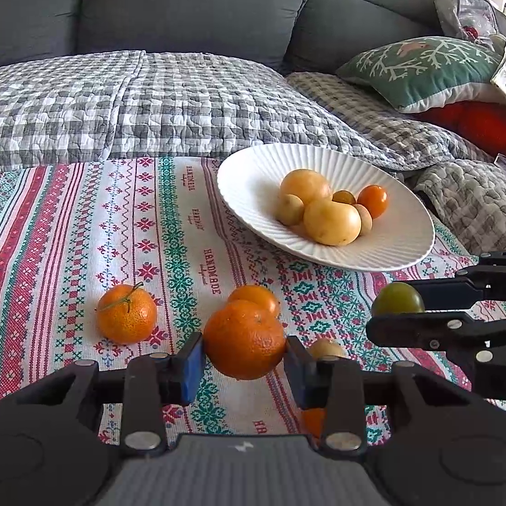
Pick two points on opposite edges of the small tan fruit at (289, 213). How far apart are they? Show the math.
Physical span ≈ 2.8 cm
Opposite edges: (287, 225), (294, 194)
Span in pixels = √((294 - 287)² + (225 - 194)²) = 32 px
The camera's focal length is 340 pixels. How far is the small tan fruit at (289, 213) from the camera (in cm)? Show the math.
Depth = focal length · physical span / span in pixels = 340 · 2.8 / 32 = 29.7 cm
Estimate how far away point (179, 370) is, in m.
0.106
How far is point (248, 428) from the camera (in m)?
0.177
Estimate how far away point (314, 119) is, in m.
0.435
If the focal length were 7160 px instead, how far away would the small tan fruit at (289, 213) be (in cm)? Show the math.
Depth = focal length · physical span / span in pixels = 7160 · 2.8 / 32 = 626.5 cm
